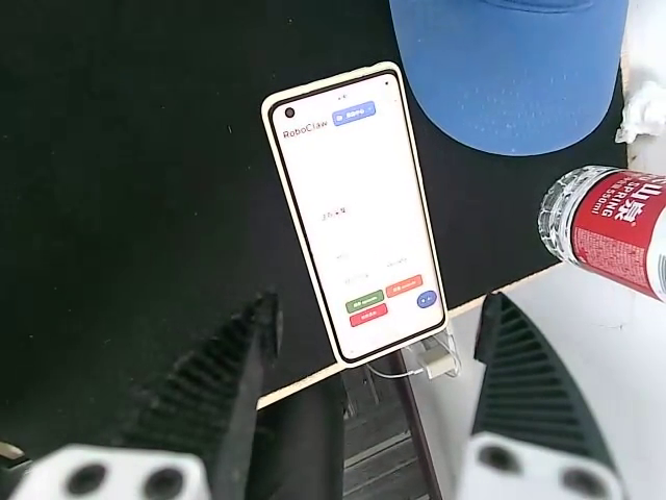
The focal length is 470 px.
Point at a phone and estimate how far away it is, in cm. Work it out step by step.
Position in the image: (354, 208)
Edges: (326, 79), (404, 346)
Size in the image = sqrt((404 - 326)^2 + (346 - 79)^2) = 278 px
Physical size: about 16.5 cm
Distance from the camera = focal length * physical size / size in the image = 470 * 16.5 / 278 = 27.9 cm
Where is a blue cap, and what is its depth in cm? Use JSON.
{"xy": [510, 61], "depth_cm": 23.7}
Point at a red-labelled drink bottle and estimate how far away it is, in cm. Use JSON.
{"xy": [615, 224], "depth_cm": 25.3}
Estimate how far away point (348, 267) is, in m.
0.272
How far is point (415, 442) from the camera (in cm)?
132.3
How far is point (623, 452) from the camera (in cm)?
47.4
